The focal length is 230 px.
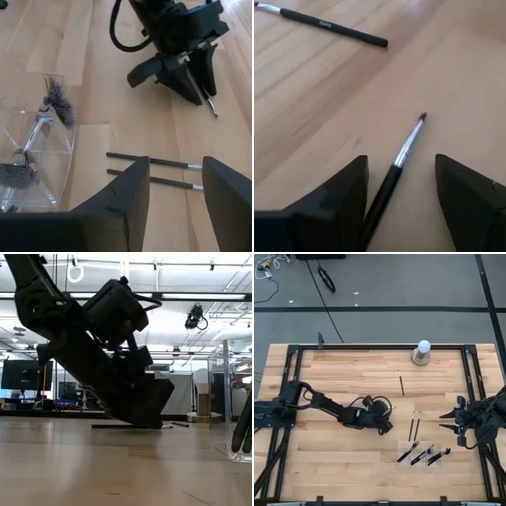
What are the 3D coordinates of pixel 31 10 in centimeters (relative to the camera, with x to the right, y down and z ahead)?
(-19.9, -24.8, 51.7)

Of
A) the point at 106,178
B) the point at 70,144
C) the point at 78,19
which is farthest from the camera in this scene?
the point at 78,19

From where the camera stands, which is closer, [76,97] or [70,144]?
[70,144]

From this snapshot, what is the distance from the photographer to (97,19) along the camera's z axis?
1.624 feet

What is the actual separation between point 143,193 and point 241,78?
15.06 inches

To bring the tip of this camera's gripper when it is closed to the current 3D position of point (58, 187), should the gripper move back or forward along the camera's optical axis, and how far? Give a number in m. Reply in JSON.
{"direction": "forward", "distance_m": 0.169}

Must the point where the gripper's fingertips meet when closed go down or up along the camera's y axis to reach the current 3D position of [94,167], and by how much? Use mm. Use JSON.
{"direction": "down", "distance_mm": 32}

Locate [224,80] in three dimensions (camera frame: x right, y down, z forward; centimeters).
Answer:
(17.3, -8.1, 38.1)

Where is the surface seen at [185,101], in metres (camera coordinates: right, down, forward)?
(0.095, -0.038, 0.351)

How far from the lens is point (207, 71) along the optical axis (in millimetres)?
341

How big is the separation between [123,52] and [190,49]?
14.6 cm

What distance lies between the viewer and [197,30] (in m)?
0.280

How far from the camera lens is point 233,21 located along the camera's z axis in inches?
19.69

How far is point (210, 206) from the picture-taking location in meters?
0.090

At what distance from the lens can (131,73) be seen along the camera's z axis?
12.40 inches

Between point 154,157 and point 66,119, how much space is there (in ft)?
0.454

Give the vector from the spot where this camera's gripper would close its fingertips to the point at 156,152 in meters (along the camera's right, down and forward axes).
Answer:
(0.015, 0.016, 0.192)

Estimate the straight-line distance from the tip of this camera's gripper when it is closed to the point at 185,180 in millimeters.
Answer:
181

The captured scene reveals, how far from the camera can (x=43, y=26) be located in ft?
1.575

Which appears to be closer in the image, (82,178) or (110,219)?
(110,219)

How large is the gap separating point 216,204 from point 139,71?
0.814 feet

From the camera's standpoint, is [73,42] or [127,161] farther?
[73,42]

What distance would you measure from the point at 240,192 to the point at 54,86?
17.2 centimetres

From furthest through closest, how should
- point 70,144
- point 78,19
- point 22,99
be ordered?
point 78,19
point 22,99
point 70,144

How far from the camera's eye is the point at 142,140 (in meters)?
0.311

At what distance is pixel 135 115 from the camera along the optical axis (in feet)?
1.104

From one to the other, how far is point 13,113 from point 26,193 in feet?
0.422
